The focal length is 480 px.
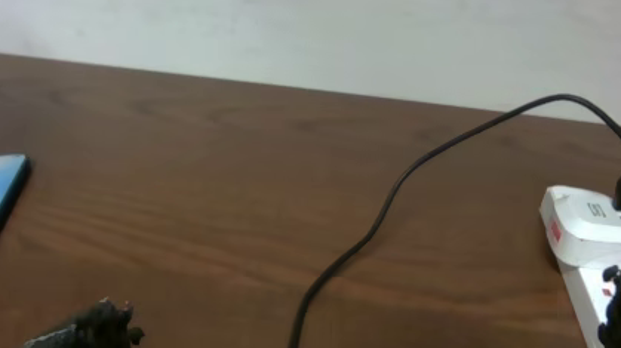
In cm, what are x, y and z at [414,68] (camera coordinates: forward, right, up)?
(58.1, 12.9, 13.0)

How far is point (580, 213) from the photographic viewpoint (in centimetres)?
30.8

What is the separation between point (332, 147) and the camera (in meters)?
0.497

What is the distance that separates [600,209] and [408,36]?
32.4 cm

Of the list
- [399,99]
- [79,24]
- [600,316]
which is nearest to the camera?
[600,316]

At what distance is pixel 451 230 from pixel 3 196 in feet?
1.180

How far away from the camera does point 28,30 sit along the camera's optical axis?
2.223 ft

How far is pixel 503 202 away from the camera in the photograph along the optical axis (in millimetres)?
417

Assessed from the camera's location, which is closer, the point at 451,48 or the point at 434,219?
the point at 434,219

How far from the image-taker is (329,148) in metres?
0.494

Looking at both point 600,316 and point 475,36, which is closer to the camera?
point 600,316

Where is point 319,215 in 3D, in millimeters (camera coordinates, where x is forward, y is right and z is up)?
(401, 9, -34)

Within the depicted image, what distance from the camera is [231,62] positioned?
0.633 m

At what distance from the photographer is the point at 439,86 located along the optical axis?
585mm

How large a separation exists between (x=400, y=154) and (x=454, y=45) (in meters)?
0.169

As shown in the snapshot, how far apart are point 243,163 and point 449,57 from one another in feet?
0.922

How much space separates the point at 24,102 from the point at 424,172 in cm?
45.8

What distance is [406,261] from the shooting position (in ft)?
1.159

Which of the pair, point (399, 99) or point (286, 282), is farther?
point (399, 99)

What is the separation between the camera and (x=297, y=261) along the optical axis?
0.354 meters

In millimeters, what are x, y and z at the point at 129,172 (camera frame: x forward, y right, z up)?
(452, -163, 2)

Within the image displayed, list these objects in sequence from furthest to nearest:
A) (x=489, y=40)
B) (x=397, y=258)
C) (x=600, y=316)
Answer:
(x=489, y=40) > (x=397, y=258) > (x=600, y=316)

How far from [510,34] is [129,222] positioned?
446 millimetres
